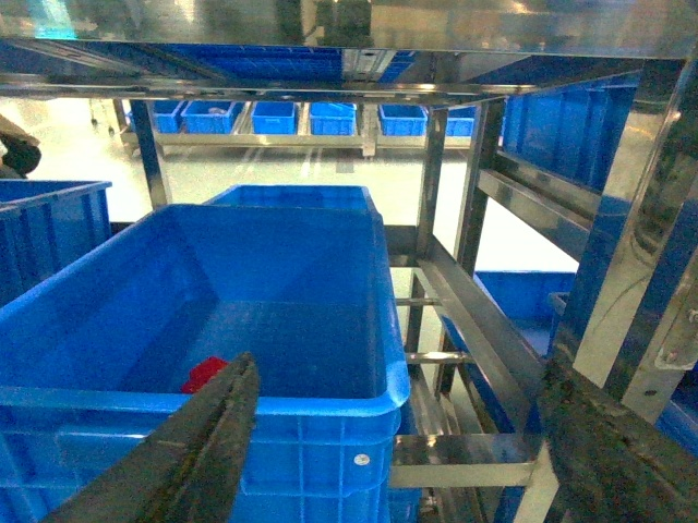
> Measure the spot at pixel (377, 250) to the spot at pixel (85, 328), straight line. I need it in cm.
roughly 32.4 cm
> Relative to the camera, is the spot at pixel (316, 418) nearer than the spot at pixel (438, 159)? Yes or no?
yes
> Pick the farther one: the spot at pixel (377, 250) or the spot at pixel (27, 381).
the spot at pixel (377, 250)
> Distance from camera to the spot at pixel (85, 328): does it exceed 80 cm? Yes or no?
no
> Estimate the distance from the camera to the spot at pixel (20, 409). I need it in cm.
roughly 25.1 cm
